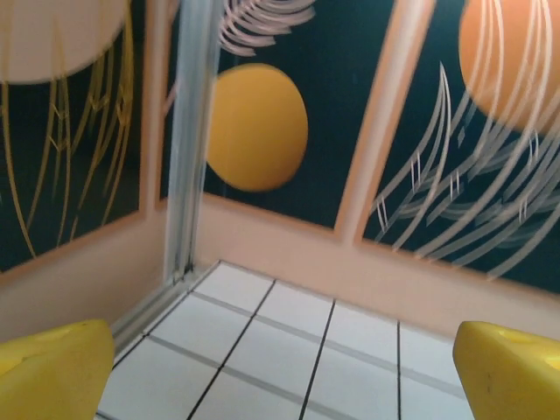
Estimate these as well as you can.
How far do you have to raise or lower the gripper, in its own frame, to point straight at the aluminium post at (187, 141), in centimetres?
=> down 5.8
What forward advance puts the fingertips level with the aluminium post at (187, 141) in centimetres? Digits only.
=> 42.4
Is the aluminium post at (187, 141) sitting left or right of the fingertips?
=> left
